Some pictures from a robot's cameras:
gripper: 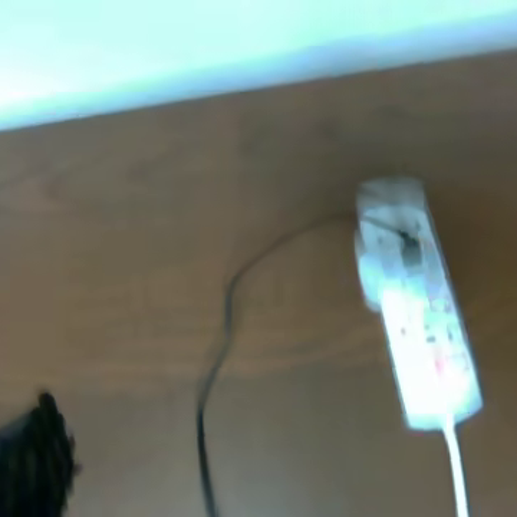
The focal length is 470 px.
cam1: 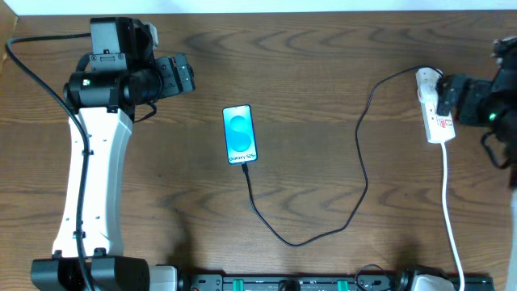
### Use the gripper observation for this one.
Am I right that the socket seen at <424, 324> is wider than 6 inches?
No

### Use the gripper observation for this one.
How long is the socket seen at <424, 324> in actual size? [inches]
10.0 inches

